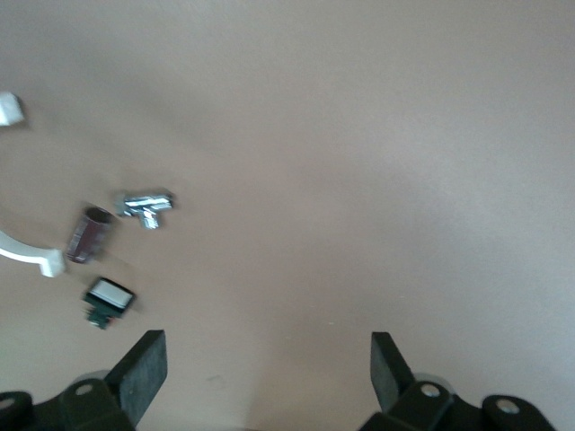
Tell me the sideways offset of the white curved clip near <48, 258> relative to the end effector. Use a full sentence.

Measured sideways from the fingers, the position of the white curved clip near <48, 258> is 0.268 metres left.

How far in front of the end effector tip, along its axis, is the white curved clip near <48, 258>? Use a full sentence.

Looking down the gripper's axis, the fingertips are behind the white curved clip near <48, 258> by 0.233 metres.

